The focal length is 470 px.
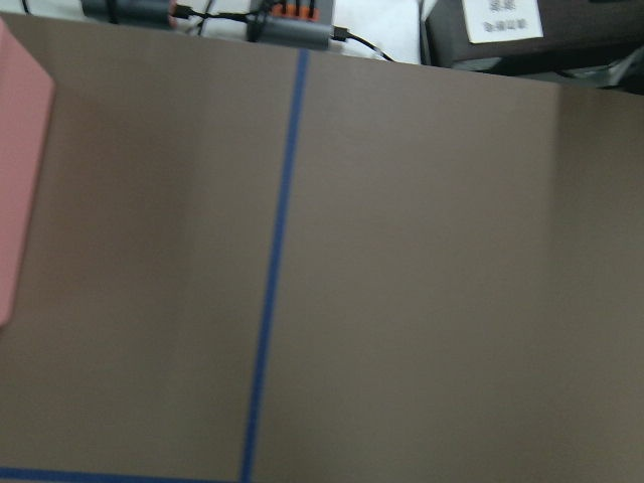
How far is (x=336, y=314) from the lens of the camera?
0.43 m

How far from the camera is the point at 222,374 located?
419mm

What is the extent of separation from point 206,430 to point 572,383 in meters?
0.35

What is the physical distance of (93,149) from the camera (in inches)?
16.18

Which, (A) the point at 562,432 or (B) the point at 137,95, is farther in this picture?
(A) the point at 562,432

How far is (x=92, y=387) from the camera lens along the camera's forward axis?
40.8 cm

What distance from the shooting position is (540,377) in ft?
1.47

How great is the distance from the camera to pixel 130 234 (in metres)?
0.41

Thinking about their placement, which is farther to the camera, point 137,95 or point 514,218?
point 514,218

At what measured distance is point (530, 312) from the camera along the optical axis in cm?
44.6

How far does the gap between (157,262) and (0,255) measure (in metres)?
0.12

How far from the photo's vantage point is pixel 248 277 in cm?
42.2

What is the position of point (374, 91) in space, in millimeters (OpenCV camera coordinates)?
(48, -140, 436)

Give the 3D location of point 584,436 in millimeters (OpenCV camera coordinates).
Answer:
(253, 191, 450)

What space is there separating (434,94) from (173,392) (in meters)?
0.36

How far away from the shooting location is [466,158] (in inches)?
17.43

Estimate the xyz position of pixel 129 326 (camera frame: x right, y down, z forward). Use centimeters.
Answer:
(-17.2, 7.7, 41.2)

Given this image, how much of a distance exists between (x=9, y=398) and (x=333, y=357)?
0.932 ft

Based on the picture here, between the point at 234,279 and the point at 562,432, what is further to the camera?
the point at 562,432

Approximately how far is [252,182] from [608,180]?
34.6cm

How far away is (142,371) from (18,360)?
105 mm
